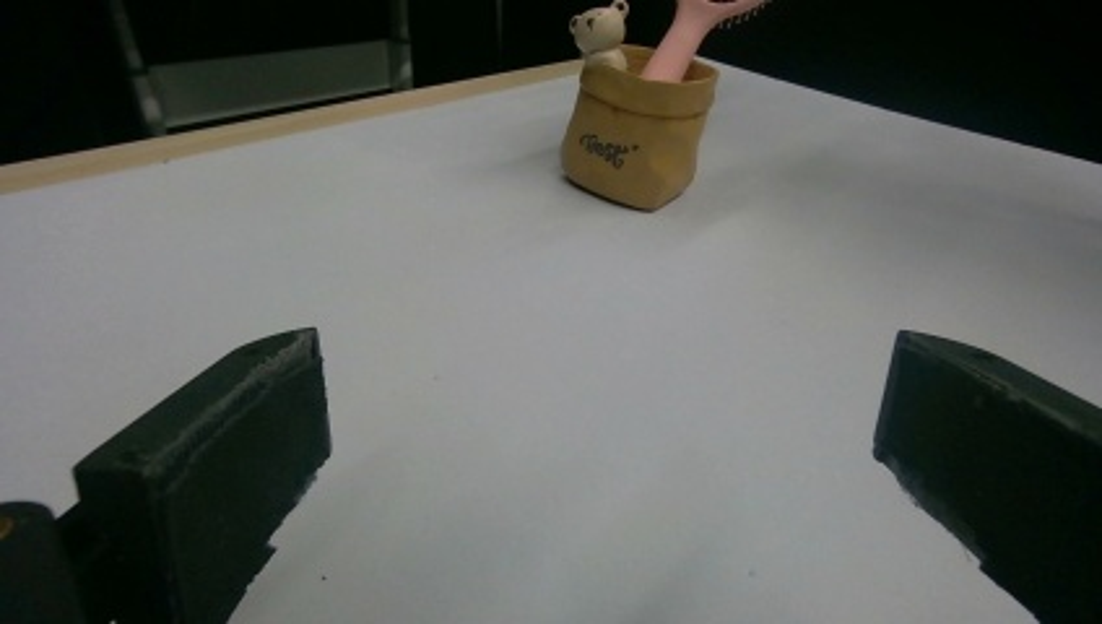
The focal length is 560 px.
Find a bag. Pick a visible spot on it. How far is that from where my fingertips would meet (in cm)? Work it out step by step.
Where the fingertips would meet: pixel (602, 344), depth ≈ 11.2 cm
Bag: pixel (638, 120), depth ≈ 31.1 cm
Forward = object depth − fingertip depth = 31.1 − 11.2 = 19.9 cm
Right of the fingertips ≈ 3.9 cm
Down from the fingertips ≈ -11.2 cm
Straight-line distance = √(forward² + right² + down²) = √(19.9² + 3.9² + (-11.2)²) = 23.2 cm
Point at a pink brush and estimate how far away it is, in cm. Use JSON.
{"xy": [690, 24], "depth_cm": 33.7}
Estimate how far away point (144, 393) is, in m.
0.192
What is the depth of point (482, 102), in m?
0.488
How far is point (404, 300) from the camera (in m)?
0.251
